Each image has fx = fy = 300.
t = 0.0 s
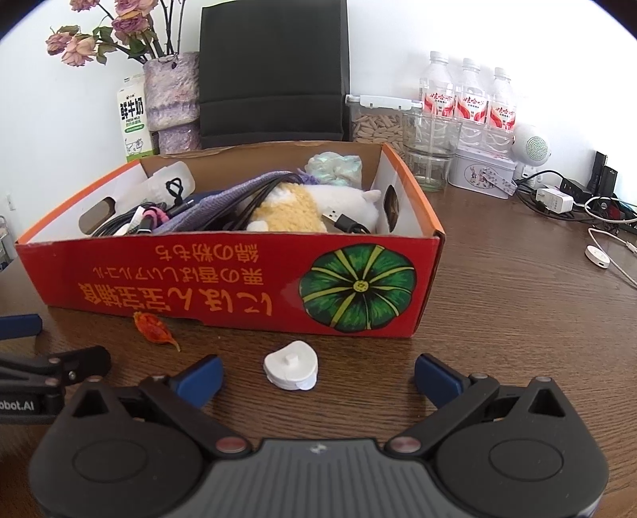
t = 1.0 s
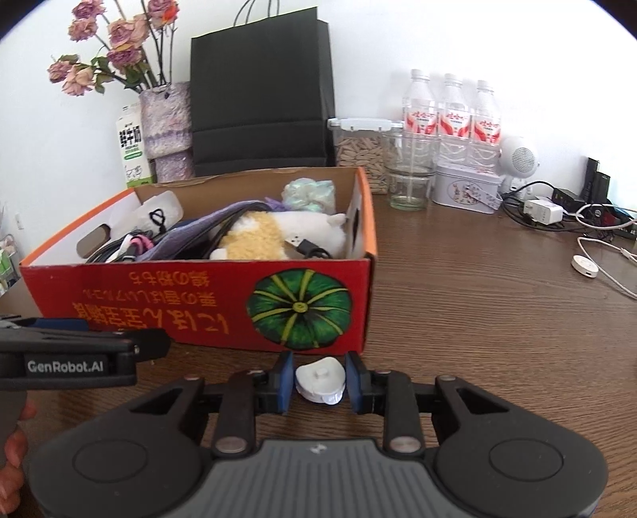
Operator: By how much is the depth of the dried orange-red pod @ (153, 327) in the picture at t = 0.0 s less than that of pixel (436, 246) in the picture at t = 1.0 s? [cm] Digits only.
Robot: 14.5
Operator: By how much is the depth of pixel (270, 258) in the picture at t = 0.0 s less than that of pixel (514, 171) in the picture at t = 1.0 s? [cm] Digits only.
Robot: 28.6
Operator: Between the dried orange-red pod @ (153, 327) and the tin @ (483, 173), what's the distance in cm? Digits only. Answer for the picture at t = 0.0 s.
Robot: 46.9
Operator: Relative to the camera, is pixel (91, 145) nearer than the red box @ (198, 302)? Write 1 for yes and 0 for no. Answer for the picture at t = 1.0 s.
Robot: 0
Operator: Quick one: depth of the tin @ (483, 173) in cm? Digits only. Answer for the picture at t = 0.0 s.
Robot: 38.6
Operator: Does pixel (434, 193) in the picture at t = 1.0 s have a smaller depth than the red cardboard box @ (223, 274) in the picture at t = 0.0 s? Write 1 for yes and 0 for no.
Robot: 0
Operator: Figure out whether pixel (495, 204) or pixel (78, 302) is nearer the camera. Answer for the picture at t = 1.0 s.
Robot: pixel (78, 302)
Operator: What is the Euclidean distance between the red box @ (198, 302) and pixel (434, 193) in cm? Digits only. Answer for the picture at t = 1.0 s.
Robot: 39.9
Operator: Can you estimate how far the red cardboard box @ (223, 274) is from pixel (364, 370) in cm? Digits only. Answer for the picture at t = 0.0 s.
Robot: 9.2
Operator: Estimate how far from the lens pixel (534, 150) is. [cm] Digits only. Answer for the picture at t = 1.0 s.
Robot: 39.3
